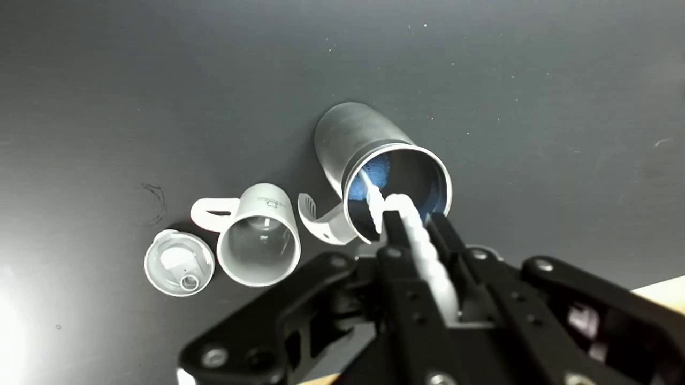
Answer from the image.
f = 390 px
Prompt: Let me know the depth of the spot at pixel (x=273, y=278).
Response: 44.3 cm.

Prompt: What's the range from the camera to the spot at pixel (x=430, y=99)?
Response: 51.5 cm.

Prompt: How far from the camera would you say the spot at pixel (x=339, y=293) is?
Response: 11.4 cm.

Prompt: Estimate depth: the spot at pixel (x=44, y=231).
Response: 49.7 cm.

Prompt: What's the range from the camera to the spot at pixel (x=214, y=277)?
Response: 55.2 cm.

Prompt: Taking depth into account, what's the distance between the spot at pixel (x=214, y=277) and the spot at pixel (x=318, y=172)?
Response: 20.9 cm.

